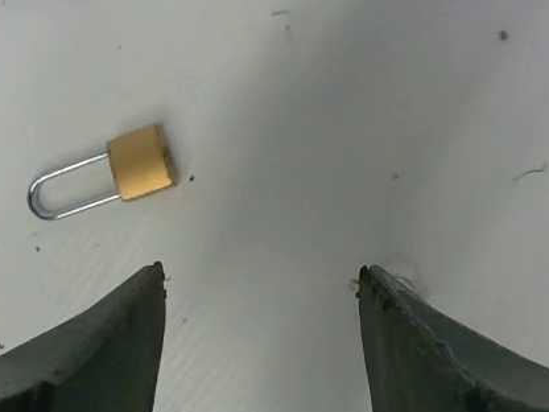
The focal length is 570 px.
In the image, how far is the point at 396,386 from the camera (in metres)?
0.110

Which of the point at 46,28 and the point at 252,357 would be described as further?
the point at 46,28

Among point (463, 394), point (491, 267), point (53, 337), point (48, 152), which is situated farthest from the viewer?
point (48, 152)

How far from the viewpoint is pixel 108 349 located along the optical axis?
9.7 centimetres

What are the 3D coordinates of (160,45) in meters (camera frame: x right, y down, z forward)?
(-0.056, -0.078, 0.278)

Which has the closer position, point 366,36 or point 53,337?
point 53,337

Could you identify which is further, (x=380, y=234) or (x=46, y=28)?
(x=46, y=28)

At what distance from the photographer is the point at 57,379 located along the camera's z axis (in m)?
0.076

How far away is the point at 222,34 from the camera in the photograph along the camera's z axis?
0.275m

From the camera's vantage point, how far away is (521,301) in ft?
0.821

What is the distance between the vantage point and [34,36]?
28.5 centimetres

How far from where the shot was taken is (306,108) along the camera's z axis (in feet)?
0.879

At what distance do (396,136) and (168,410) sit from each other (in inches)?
6.44

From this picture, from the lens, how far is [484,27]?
0.865 ft

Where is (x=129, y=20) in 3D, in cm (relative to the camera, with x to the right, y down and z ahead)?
(-7.1, -9.1, 28.1)

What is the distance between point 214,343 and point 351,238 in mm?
79

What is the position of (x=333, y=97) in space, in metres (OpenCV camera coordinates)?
(0.027, -0.051, 0.267)

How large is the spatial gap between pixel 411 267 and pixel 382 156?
0.170 ft

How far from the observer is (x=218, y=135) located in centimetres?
27.1

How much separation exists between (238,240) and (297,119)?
6.3cm

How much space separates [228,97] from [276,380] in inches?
5.26

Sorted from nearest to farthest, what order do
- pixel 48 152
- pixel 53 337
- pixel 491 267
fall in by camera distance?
pixel 53 337, pixel 491 267, pixel 48 152

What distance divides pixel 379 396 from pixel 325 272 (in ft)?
0.441
